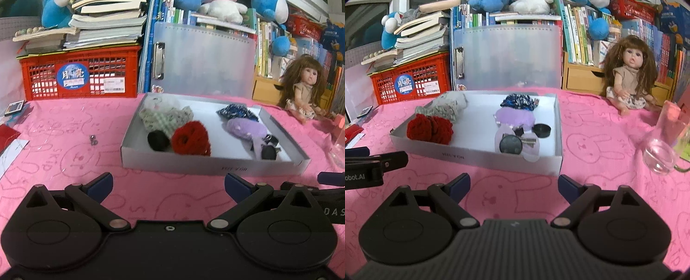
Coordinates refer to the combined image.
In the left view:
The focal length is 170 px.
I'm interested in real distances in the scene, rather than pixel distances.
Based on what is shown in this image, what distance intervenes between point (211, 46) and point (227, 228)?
48.7 cm

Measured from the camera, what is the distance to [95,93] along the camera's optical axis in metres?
0.440

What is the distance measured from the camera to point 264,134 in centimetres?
28.2

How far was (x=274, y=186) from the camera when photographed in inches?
8.57

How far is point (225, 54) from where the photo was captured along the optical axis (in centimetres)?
44.5

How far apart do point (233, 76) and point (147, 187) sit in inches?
16.91

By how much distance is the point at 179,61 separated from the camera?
1.428ft

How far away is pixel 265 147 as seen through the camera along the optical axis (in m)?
0.255

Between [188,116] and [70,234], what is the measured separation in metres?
0.271

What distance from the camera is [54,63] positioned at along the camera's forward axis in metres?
0.368

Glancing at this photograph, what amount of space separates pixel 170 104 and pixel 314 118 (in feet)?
1.857

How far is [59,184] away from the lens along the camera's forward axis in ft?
0.598

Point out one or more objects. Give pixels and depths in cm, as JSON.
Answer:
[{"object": "doll", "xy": [309, 88], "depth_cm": 44.5}, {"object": "red crate", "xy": [80, 74], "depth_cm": 40.4}, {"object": "shallow white box", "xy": [207, 167], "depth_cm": 22.0}, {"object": "purple pouch", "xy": [245, 128], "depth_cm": 29.1}, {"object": "translucent folder", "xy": [203, 61], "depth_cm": 44.7}]

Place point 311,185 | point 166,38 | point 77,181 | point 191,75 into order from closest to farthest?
point 77,181 → point 311,185 → point 166,38 → point 191,75

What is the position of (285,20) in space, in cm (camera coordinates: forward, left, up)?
(45.8, -46.2, 47.6)

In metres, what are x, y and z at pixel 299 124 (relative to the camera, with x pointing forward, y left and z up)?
(0.424, -0.390, 0.042)

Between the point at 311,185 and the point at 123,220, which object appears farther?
the point at 311,185

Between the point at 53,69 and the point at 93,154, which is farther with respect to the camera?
the point at 53,69
